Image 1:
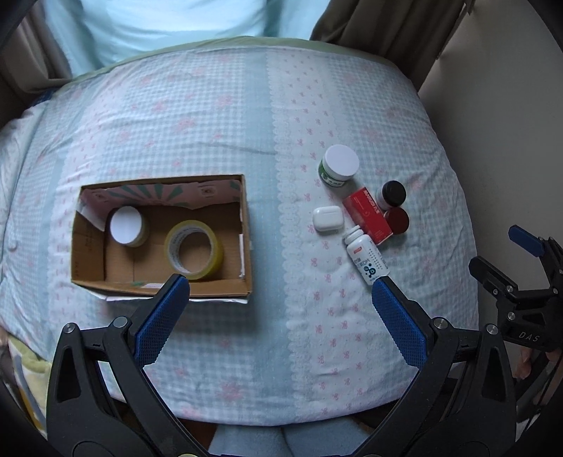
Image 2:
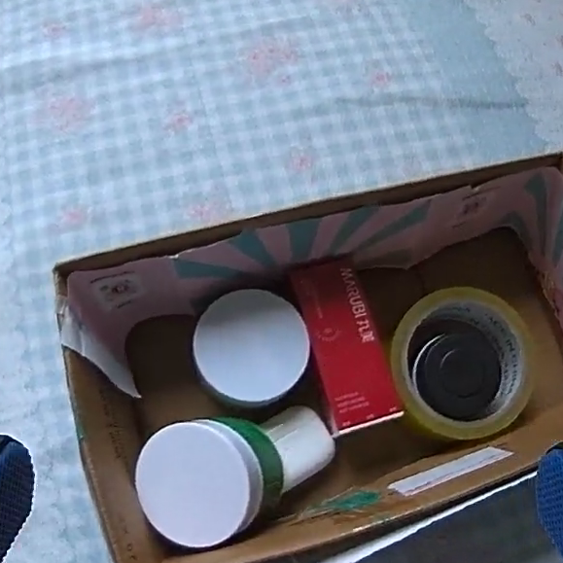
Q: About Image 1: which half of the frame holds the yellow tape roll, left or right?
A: left
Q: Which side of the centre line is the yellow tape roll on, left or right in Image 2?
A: right
